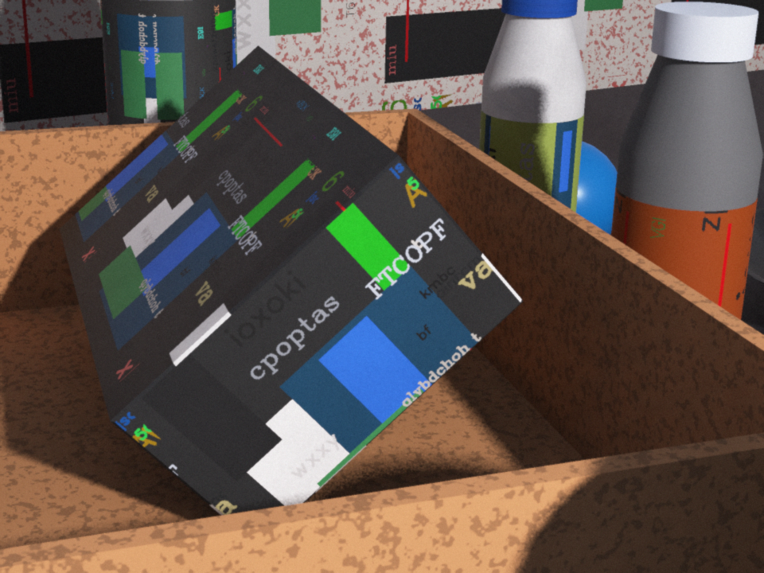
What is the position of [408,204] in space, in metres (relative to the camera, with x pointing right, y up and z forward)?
(0.007, 0.021, 0.315)

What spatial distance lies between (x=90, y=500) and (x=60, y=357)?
104 millimetres

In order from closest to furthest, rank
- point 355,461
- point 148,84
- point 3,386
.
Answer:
point 355,461, point 3,386, point 148,84

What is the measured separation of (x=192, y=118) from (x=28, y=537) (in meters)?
0.17

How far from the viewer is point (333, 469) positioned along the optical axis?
33.6 centimetres

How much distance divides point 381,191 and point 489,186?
0.13 meters

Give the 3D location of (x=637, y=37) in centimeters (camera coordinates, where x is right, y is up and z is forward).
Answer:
(20.1, 19.5, 96.2)

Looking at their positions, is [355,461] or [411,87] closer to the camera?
[355,461]

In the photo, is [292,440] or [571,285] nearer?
[292,440]

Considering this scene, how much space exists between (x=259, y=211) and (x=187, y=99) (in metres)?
0.21

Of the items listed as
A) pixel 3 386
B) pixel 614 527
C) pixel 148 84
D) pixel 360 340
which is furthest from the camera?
pixel 148 84

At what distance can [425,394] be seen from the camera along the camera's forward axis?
1.403 ft

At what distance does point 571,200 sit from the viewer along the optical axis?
1.661ft

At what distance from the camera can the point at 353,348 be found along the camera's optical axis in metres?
0.32

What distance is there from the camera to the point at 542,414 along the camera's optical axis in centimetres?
41.4

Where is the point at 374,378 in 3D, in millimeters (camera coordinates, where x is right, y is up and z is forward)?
(-2, -25, 330)

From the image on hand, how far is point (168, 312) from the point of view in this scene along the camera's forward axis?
33.4 centimetres

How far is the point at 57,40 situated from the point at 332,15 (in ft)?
0.61

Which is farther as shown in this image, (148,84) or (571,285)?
(148,84)

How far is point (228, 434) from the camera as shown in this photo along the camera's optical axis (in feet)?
1.05

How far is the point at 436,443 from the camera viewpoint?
39.4 cm

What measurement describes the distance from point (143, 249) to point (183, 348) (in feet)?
0.25

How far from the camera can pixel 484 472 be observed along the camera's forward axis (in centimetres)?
37.8
